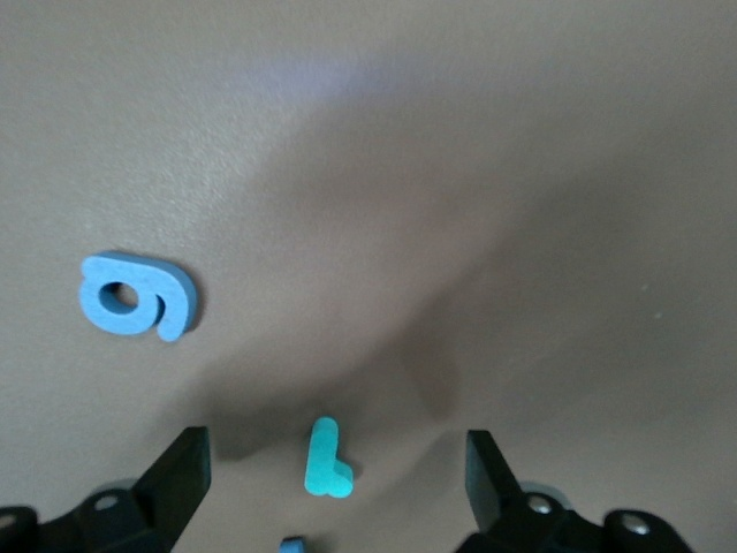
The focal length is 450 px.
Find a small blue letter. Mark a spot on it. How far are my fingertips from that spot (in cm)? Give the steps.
Where the fingertips would meet: at (341, 440), depth ~ 16.4 cm
Small blue letter: at (165, 288), depth ~ 13.5 cm
Ahead = object depth - fingertip depth = 13.5 - 16.4 = -2.9 cm
Right of the fingertips ~ -5.2 cm
Down from the fingertips ~ -5.7 cm
Distance = sqrt(ahead**2 + right**2 + down**2) = sqrt((-2.9)**2 + (-5.2)**2 + (-5.7)**2) = 8.2 cm
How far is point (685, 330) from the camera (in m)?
0.15
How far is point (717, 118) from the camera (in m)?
0.14
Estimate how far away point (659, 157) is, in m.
0.14
